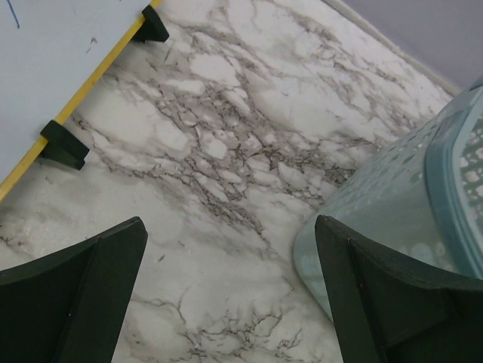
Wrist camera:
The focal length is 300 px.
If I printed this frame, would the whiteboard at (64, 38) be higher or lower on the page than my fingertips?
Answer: Higher.
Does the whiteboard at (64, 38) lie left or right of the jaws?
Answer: Left.
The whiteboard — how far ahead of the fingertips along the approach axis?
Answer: Approx. 139 millimetres.
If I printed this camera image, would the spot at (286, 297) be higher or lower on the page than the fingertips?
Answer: Lower.
